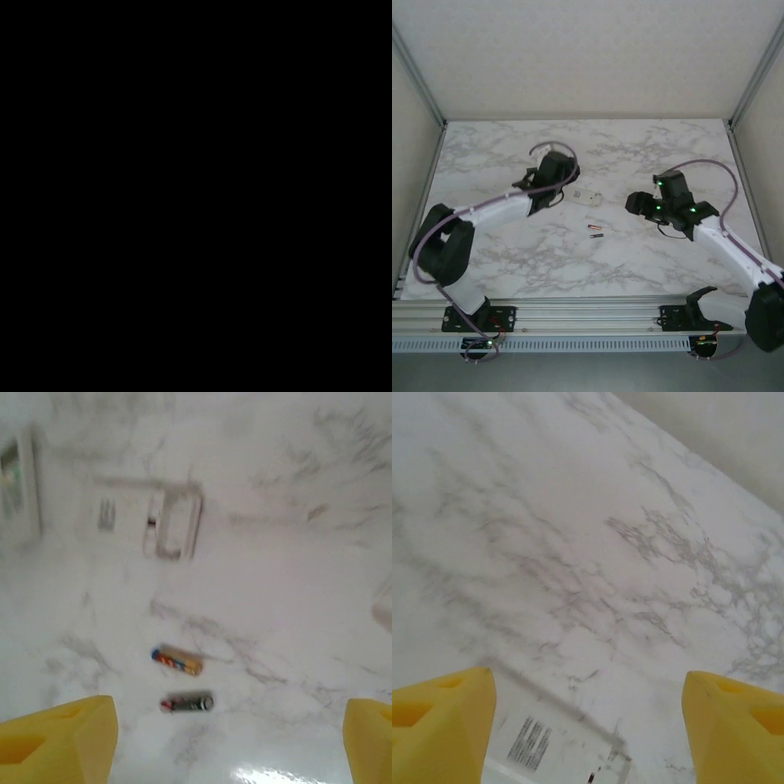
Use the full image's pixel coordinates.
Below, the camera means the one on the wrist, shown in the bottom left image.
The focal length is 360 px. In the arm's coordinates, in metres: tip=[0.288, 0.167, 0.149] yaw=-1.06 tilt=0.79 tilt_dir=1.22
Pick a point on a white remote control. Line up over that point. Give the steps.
White remote control: at (151, 524)
Spot straight below the gripper: (358, 669)
Error right in the picture ≈ -0.138 m
Error up in the picture ≈ 0.099 m
Picture right, in the arm's axes = (cos(yaw), sin(yaw)) = (cos(-1.06), sin(-1.06)) = (0.489, -0.872)
Picture up, in the arm's axes = (-sin(yaw), cos(yaw)) = (0.872, 0.489)
Move = error right × picture right + error up × picture up = -0.138 × (0.489, -0.872) + 0.099 × (0.872, 0.489) = (0.019, 0.169) m
Target = tip + move = (0.288, 0.167) + (0.019, 0.169) = (0.307, 0.336) m
Length of the move = √(0.019² + 0.169²) = 0.170 m
Already lined up (within 0.02 m)? 0.170 ≥ 0.02, so no
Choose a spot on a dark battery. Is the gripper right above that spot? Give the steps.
Dark battery: at (187, 702)
Spot straight below the gripper: (358, 669)
Error right in the picture ≈ -0.115 m
Error up in the picture ≈ -0.029 m
Picture right, in the arm's axes = (cos(yaw), sin(yaw)) = (cos(-1.06), sin(-1.06)) = (0.489, -0.872)
Picture up, in the arm's axes = (-sin(yaw), cos(yaw)) = (0.872, 0.489)
Move = error right × picture right + error up × picture up = -0.115 × (0.489, -0.872) + (-0.029) × (0.872, 0.489) = (-0.082, 0.086) m
Target = tip + move = (0.288, 0.167) + (-0.082, 0.086) = (0.206, 0.253) m
Length of the move = √((-0.082)² + 0.086²) = 0.119 m
Lined up (within 0.02 m)? 0.119 ≥ 0.02, so no
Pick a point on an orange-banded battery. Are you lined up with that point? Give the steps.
Orange-banded battery: at (176, 660)
Spot straight below the gripper: (358, 669)
Error right in the picture ≈ -0.123 m
Error up in the picture ≈ -0.001 m
Picture right, in the arm's axes = (cos(yaw), sin(yaw)) = (cos(-1.06), sin(-1.06)) = (0.489, -0.872)
Picture up, in the arm's axes = (-sin(yaw), cos(yaw)) = (0.872, 0.489)
Move = error right × picture right + error up × picture up = -0.123 × (0.489, -0.872) + (-0.001) × (0.872, 0.489) = (-0.061, 0.107) m
Target = tip + move = (0.288, 0.167) + (-0.061, 0.107) = (0.227, 0.274) m
Length of the move = √((-0.061)² + 0.107²) = 0.123 m
Lined up (within 0.02 m)? 0.123 ≥ 0.02, so no
